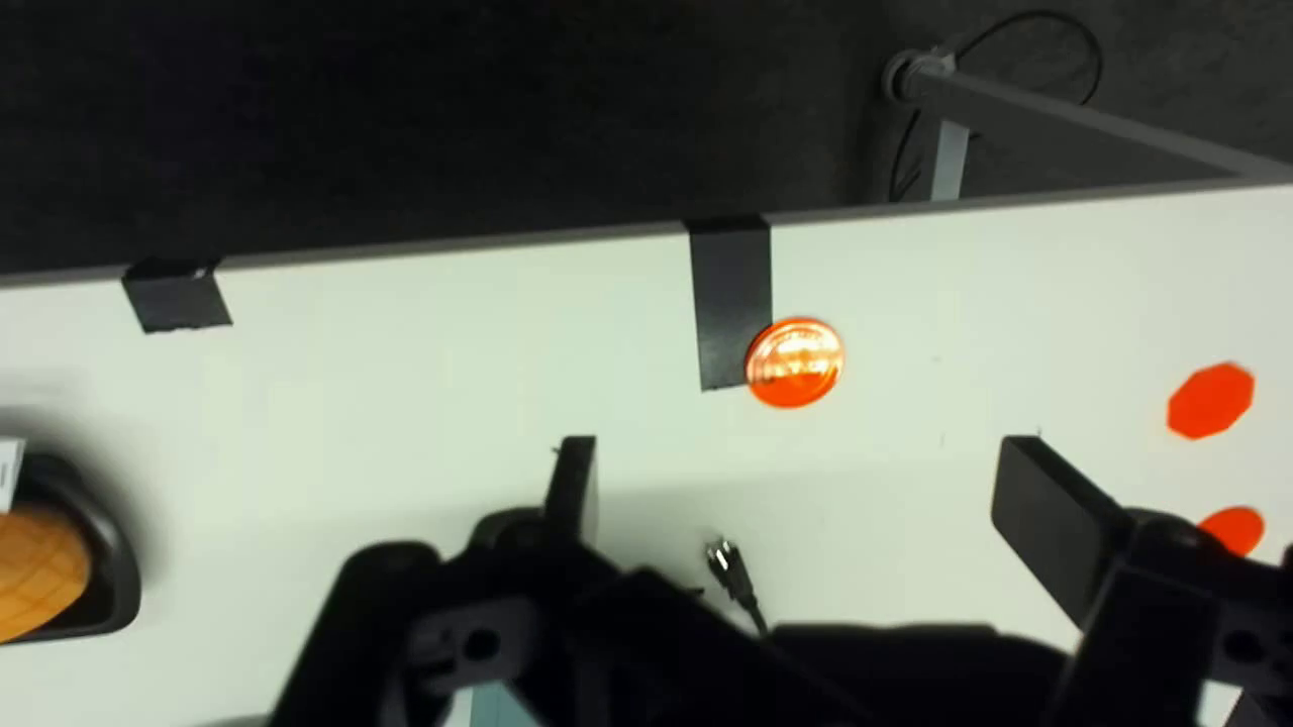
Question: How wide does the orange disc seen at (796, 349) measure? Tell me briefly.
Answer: About 0.067 meters.

